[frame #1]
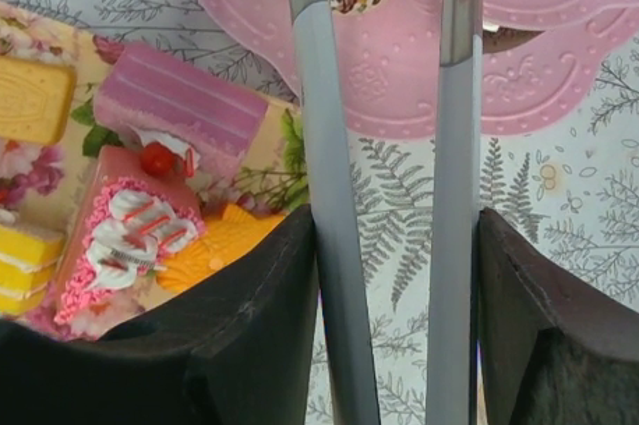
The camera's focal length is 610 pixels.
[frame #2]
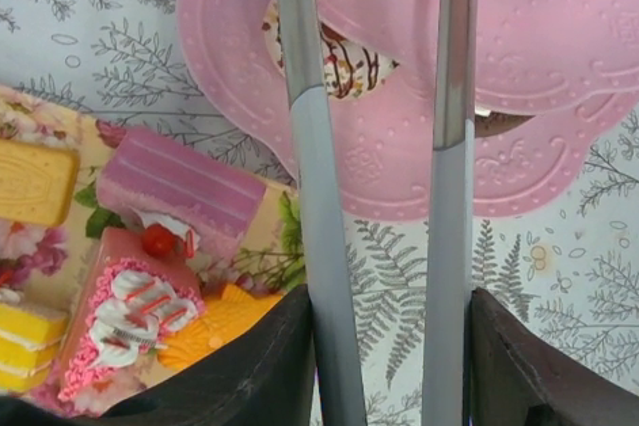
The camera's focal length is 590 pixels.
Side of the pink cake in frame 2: left.
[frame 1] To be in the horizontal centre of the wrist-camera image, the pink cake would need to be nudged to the right.
